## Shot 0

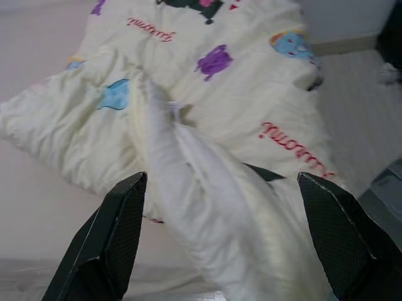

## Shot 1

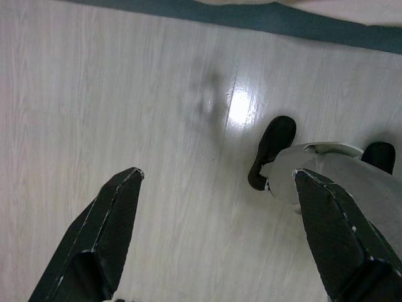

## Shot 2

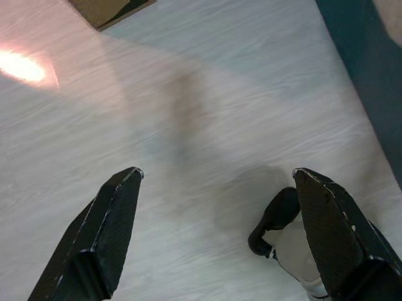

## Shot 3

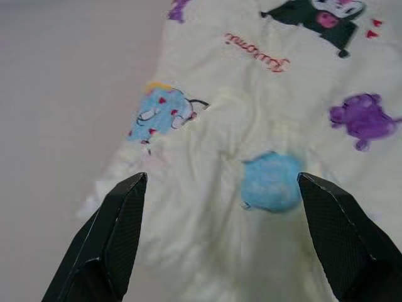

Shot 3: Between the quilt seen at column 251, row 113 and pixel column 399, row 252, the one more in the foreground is pixel column 399, row 252.
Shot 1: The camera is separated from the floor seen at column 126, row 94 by 25.7 in.
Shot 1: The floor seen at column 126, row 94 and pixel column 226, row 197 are 14.7 in apart.
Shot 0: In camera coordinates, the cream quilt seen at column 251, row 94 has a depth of 18.0 in.
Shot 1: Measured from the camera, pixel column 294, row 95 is 24.0 in away.
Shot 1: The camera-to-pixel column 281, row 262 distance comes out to 27.9 in.
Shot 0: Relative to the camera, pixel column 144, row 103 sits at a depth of 15.0 in.
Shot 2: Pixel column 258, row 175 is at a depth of 24.8 in.
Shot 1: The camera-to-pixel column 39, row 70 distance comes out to 26.5 in.
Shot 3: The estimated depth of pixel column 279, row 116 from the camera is 17.4 in.
